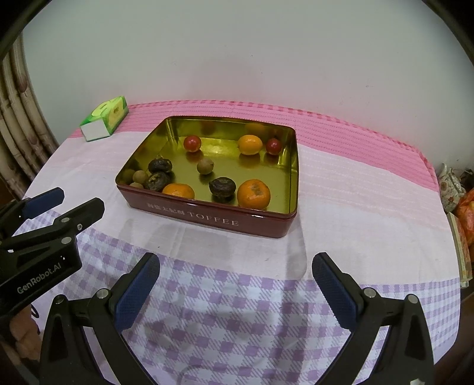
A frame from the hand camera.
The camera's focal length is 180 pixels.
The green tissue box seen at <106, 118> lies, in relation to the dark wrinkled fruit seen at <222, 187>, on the left side of it in the image.
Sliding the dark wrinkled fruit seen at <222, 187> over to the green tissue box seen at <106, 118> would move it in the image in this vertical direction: up.
